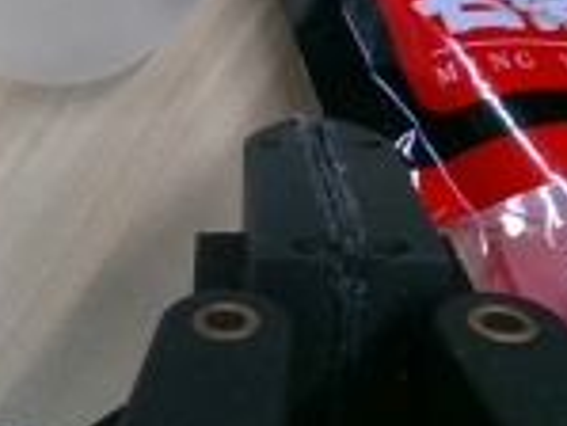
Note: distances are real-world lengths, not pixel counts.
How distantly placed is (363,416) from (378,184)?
0.91 inches

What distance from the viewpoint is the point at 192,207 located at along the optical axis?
0.130m

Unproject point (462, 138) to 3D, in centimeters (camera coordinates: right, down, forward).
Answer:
(2.5, -1.1, 11.7)

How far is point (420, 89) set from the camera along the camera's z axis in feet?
0.391

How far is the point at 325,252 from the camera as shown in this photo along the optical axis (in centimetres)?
7.2

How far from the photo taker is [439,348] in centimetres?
6.5

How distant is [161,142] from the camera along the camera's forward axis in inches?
5.21

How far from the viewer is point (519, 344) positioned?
6.5cm

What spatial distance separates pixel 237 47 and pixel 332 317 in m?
0.077

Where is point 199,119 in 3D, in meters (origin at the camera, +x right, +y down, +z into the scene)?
(-0.014, -0.015, 0.134)

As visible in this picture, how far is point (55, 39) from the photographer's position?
0.362 feet

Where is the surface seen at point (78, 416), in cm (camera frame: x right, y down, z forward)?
(-2.9, 2.9, 11.9)

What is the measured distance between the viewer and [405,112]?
120 mm

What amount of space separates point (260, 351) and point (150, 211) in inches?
2.72

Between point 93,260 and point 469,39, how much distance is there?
65 mm

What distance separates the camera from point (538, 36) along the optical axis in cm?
12.5
